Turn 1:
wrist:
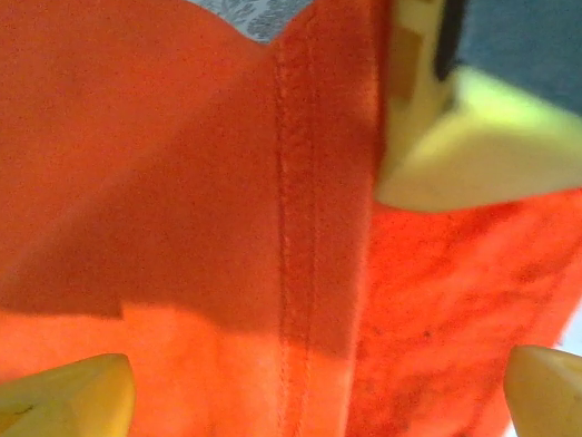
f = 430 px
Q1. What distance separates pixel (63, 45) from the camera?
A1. about 0.325 m

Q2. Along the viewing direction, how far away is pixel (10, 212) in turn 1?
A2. about 0.253 m

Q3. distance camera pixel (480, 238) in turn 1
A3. about 0.247 m

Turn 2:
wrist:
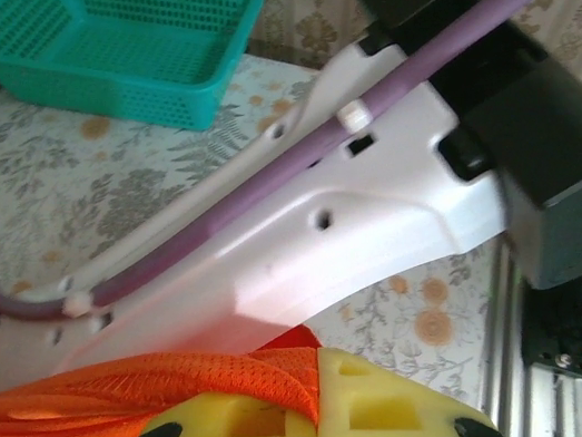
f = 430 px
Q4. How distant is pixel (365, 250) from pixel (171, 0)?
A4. about 0.669 m

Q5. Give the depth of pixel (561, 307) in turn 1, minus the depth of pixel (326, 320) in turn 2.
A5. -0.218 m

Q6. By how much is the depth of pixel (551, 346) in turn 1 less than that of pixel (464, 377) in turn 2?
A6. 0.196 m

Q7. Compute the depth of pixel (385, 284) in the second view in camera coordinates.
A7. about 0.467 m

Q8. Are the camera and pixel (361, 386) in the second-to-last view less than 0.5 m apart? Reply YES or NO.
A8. YES

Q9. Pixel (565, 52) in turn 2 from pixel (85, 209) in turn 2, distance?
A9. about 0.650 m

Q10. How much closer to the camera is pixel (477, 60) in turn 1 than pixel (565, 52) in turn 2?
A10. 0.515 m

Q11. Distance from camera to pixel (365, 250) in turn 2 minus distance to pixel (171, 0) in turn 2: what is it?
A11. about -0.538 m

